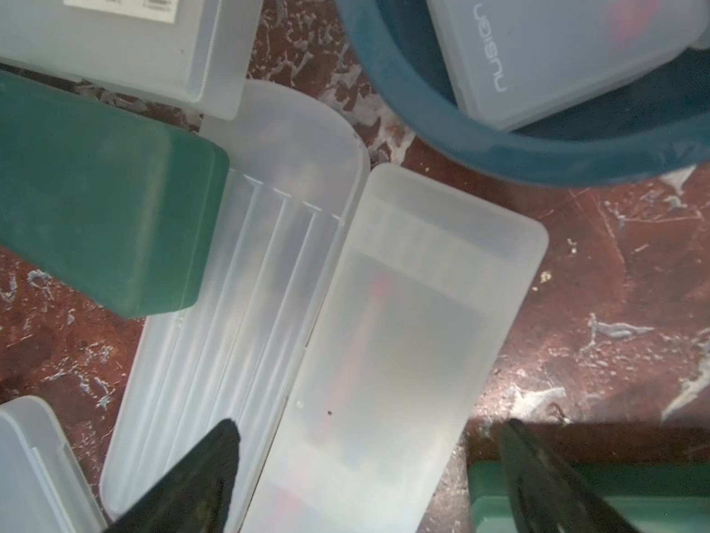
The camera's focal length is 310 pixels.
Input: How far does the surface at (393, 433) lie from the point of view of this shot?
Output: Measured from the camera, the surface at (393, 433) is 5 inches away.
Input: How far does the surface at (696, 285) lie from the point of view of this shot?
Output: Measured from the camera, the surface at (696, 285) is 5 inches away.
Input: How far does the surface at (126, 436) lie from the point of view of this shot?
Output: Measured from the camera, the surface at (126, 436) is 7 inches away.
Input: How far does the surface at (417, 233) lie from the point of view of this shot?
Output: Measured from the camera, the surface at (417, 233) is 4 inches away.
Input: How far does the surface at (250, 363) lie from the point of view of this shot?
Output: Measured from the camera, the surface at (250, 363) is 6 inches away.
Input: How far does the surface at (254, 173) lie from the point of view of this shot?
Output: Measured from the camera, the surface at (254, 173) is 6 inches away.
